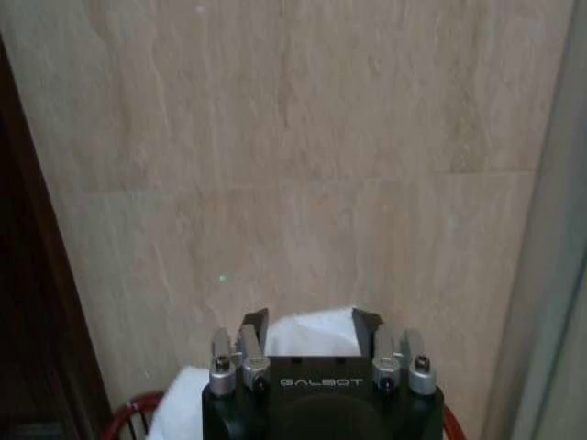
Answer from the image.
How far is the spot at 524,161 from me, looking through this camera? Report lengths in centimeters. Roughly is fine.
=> Approx. 29 centimeters
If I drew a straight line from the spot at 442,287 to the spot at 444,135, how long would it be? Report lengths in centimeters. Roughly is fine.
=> Approx. 13 centimeters
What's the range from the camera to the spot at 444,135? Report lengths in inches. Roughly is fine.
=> Approx. 11 inches
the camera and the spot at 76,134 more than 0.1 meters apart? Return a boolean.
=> True
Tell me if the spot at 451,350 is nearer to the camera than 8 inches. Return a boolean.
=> False
